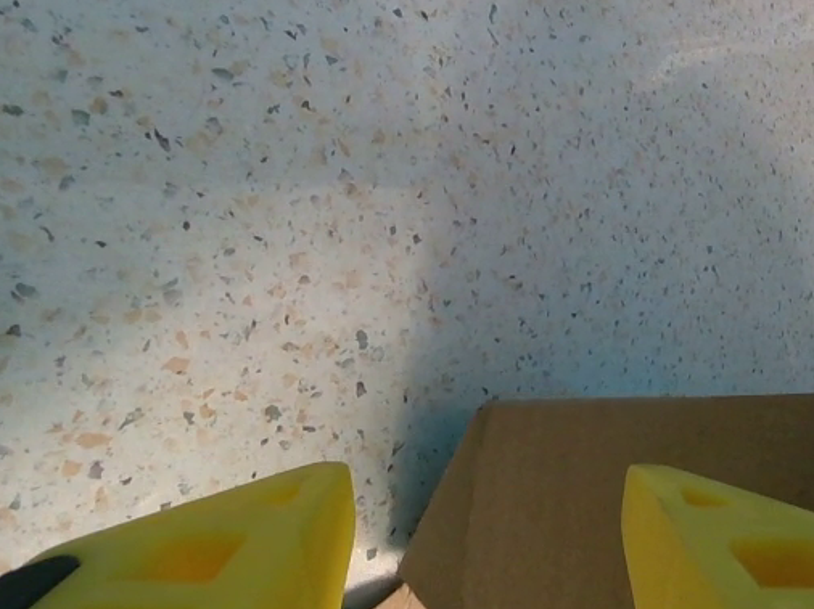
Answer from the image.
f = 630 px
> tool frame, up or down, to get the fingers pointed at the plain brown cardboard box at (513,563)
Shift down.
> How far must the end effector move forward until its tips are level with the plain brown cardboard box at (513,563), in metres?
0.021 m or so.
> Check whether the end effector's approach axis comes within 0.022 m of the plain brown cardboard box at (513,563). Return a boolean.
False
